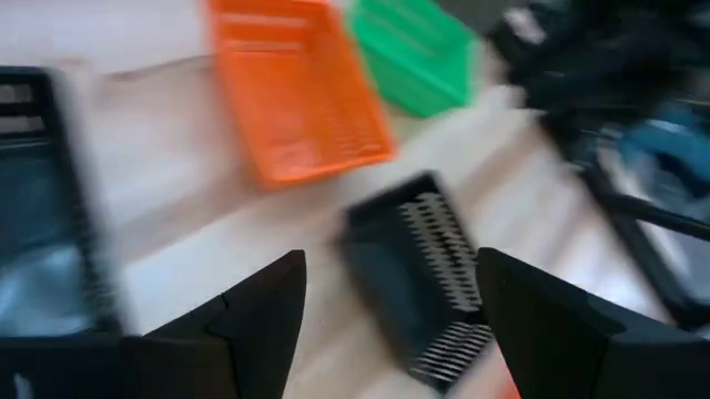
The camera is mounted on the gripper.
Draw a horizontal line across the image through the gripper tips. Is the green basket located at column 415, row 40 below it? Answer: no
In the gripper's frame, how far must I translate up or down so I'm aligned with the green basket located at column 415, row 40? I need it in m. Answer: up: 0.094 metres
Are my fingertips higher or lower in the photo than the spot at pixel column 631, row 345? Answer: higher
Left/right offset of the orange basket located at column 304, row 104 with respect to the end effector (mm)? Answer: left: 63 millimetres
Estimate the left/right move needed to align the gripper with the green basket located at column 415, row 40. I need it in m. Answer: right: 0.059 metres
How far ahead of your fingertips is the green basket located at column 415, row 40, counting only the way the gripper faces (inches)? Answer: 15.3 inches
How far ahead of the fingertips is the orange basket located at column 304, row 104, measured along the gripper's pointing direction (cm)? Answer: 26.3 centimetres
